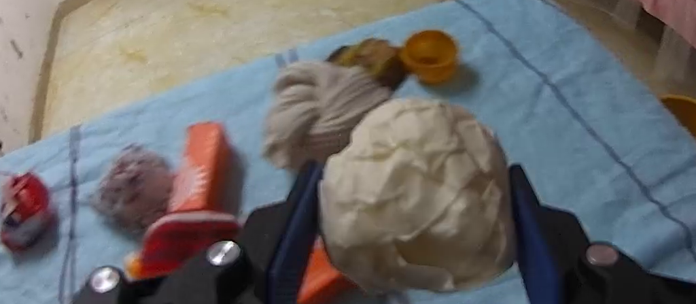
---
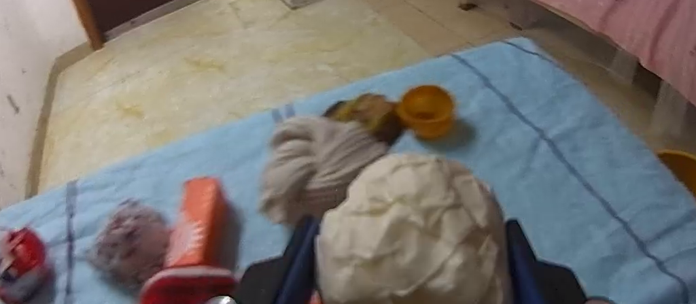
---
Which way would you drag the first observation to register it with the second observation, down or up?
down
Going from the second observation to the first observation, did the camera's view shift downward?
yes
